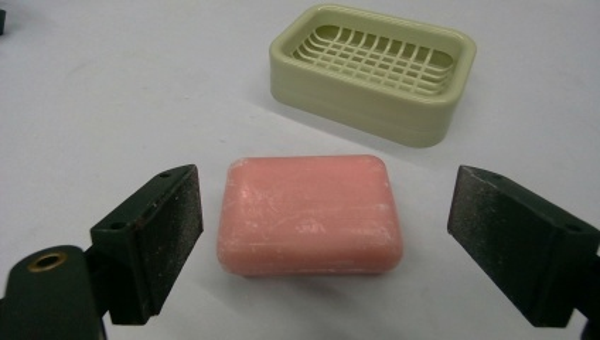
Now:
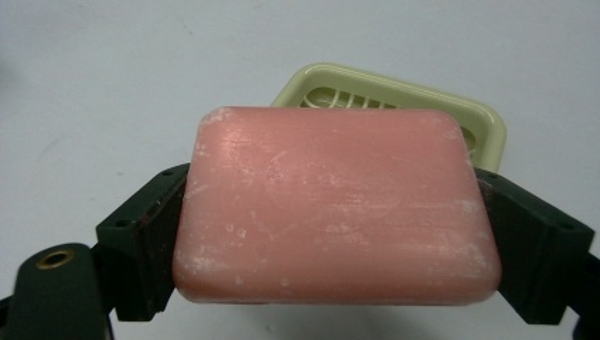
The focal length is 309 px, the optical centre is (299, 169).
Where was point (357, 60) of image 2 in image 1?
hidden
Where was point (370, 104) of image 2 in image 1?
[367, 38]
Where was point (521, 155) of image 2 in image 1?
[489, 83]
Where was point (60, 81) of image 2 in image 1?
[85, 21]
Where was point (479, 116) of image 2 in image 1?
[456, 41]
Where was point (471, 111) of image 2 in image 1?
[450, 37]
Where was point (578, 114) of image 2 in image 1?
[532, 60]
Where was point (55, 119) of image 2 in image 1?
[82, 48]
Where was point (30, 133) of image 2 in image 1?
[58, 57]
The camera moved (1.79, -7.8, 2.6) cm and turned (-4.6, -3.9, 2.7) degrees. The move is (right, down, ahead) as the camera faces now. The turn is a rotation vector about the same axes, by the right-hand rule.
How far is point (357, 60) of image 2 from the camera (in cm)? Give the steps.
Same point in image 1: hidden, so can't triangulate
Depth ≈ 24.1 cm
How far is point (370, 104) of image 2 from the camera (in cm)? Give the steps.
Same point in image 1: (367, 38)
Lens distortion: small
With the camera's turn undone = (367, 38) rotated by (4.6, 3.9, -2.7) degrees = (385, 1)
Shift in y = 1 - 104 = -103 px
Pixels from centre = 1 - 169 = -168 px
Depth = (focal length · move down - pixels from centre · move ahead) / shift = (309 · (-7.8) - (-168) · 2.6) / (-103) = (-2410.2 - (-436.8)) / (-103) = -1973.4 / (-103) = 19.2 cm
